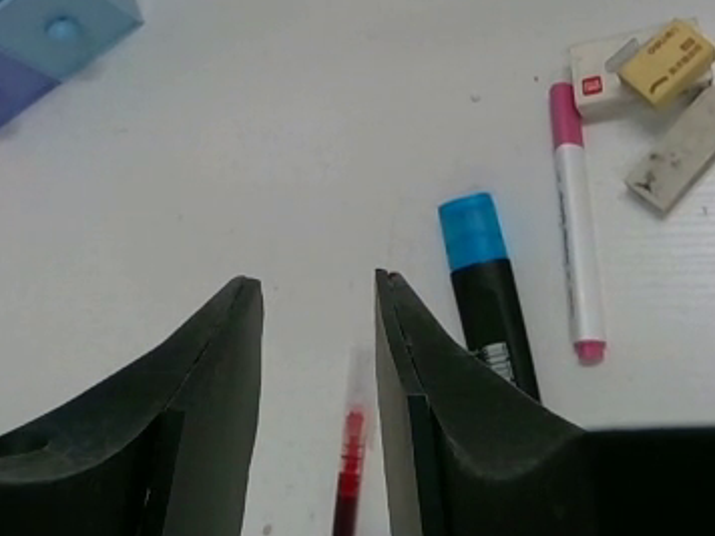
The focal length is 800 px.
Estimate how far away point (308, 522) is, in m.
0.361
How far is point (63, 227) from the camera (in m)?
0.492
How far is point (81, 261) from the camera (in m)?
0.476
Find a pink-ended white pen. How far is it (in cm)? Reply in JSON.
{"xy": [567, 123], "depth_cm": 35.2}
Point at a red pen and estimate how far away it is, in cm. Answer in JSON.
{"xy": [338, 532], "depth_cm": 35.3}
